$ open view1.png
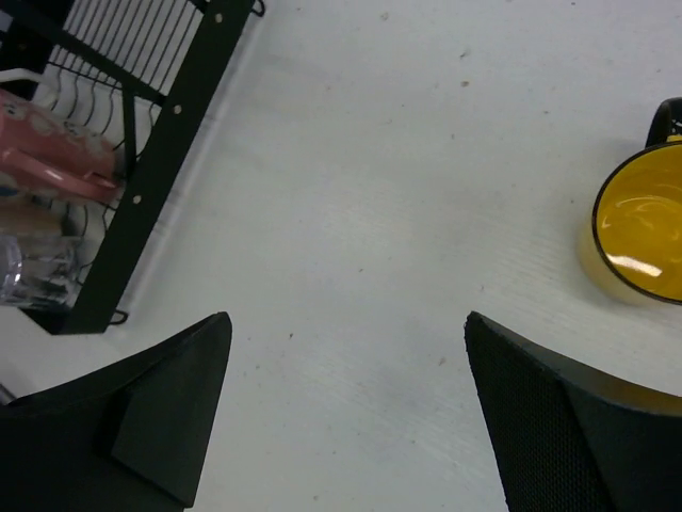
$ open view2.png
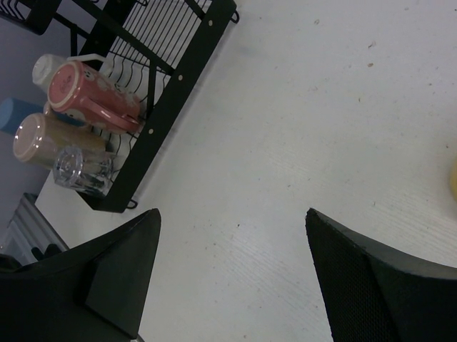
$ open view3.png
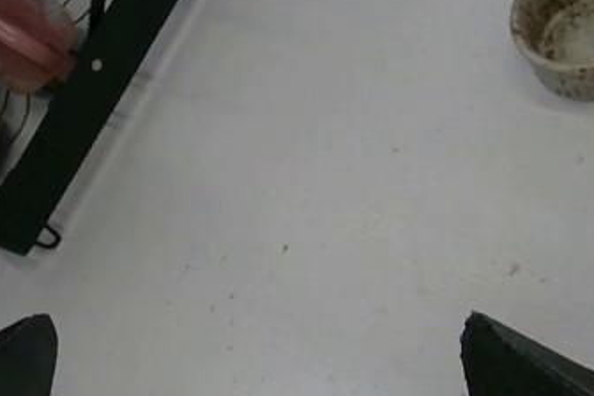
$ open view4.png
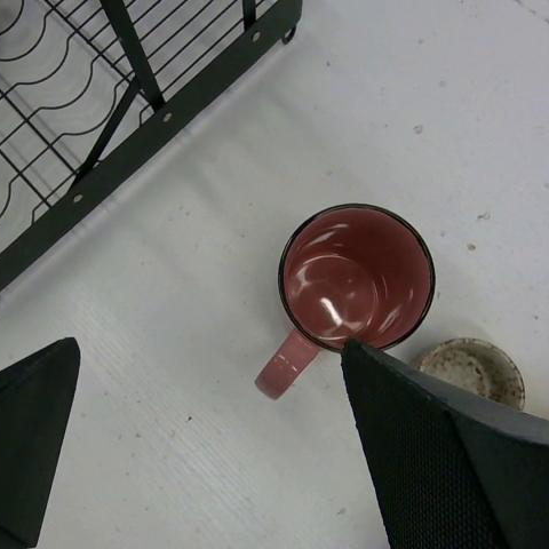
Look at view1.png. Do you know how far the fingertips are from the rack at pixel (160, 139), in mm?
328
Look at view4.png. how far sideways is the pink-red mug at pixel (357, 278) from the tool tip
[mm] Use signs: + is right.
118
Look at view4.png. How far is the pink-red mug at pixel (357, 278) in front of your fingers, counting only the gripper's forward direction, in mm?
150
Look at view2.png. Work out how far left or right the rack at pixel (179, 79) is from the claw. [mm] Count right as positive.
-82
